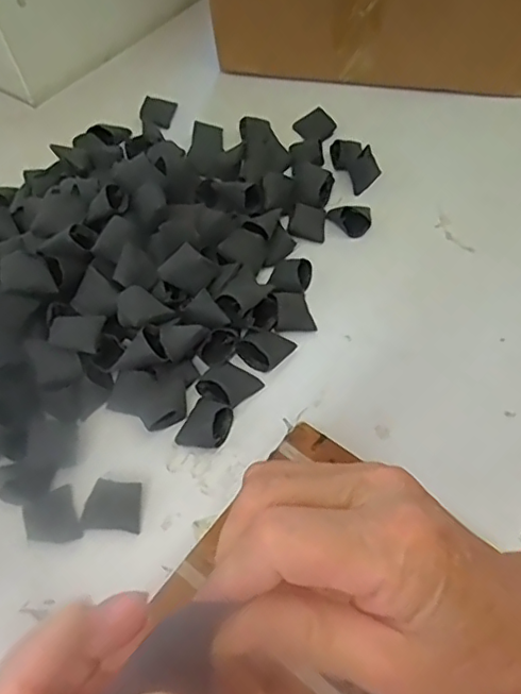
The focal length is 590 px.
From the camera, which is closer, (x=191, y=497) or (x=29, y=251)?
(x=191, y=497)

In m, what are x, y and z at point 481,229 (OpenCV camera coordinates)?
(0.212, -0.113, 0.571)

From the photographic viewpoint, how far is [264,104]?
0.689 meters

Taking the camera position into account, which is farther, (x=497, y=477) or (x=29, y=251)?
(x=29, y=251)

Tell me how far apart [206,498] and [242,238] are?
229 mm

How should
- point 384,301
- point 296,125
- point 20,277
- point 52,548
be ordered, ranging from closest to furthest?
1. point 52,548
2. point 20,277
3. point 384,301
4. point 296,125

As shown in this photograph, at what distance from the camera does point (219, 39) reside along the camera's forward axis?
71.6 cm

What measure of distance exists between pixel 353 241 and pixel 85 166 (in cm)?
29.1

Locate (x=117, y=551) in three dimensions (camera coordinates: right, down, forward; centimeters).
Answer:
(-10.0, 14.2, 41.4)

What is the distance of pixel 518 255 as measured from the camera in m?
0.556

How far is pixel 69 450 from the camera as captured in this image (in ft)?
1.492

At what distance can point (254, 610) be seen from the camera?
17.2 centimetres

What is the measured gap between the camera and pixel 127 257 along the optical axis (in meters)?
0.494

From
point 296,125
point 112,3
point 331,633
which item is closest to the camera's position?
point 331,633

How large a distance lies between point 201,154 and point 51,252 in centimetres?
22.9

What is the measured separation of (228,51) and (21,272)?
16.41 inches

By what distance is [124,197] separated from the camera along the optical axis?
20.95 inches

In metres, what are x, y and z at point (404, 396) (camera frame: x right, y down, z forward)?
(0.115, 0.040, 0.473)

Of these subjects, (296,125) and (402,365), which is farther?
(296,125)

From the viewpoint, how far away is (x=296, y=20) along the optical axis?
2.168ft

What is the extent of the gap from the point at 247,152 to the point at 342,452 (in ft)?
1.122

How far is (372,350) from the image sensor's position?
1.638 ft

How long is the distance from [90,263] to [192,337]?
0.373 feet
